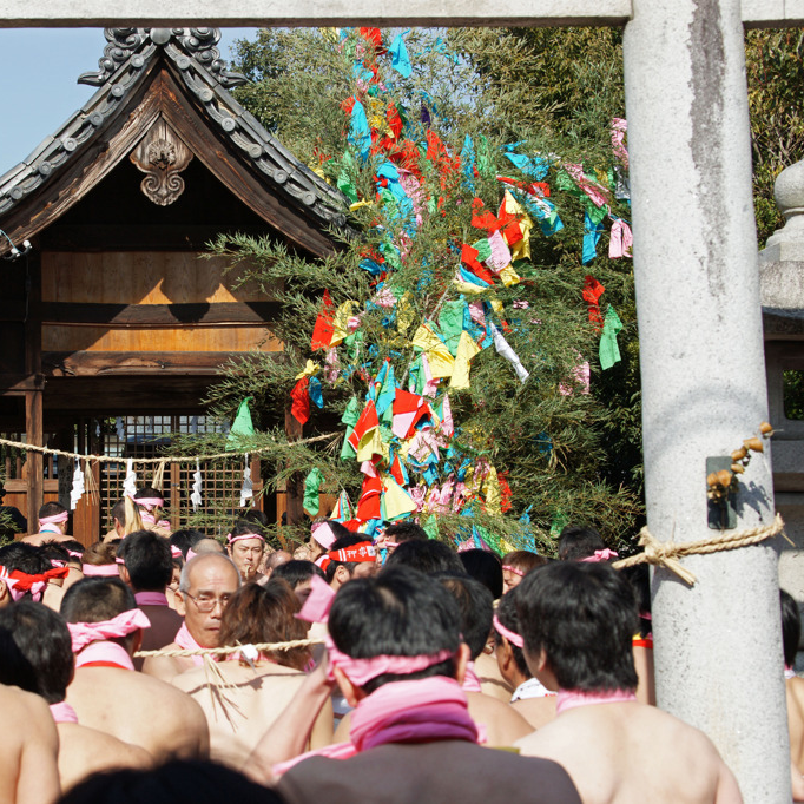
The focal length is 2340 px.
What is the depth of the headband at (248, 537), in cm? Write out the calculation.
Edges: (228, 540), (264, 538)
Actual size ≈ 15.2 cm
Size in pixels = √((264 - 228)² + (540 - 538)²) = 36 px
Distance from the camera = focal length · actual size / size in pixels = 2340 · 15.2 / 36 = 988.0 cm
